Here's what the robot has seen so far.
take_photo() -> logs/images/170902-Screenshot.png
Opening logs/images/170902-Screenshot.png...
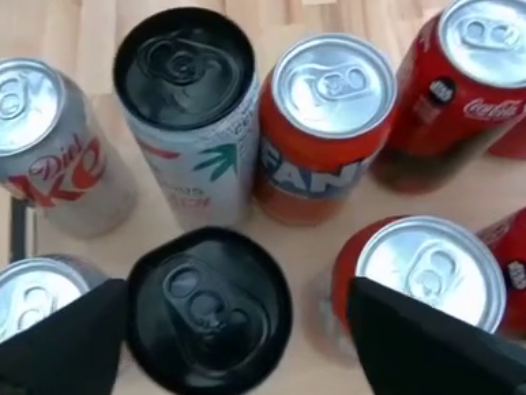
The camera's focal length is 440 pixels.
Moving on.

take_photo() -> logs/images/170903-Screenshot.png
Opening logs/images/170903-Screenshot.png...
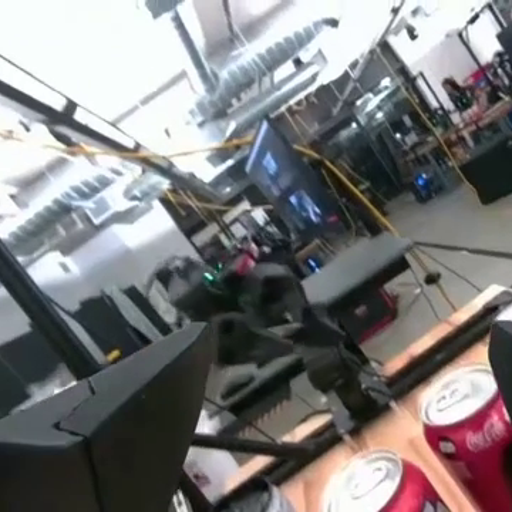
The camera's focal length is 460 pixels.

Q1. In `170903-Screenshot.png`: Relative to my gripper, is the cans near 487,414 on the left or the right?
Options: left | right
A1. right

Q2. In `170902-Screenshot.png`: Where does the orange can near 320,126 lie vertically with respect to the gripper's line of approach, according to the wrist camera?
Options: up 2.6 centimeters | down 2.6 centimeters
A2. up 2.6 centimeters

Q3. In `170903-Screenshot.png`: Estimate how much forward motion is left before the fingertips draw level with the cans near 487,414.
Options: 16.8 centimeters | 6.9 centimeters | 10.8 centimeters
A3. 10.8 centimeters

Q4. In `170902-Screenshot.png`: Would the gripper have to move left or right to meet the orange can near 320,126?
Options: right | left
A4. right

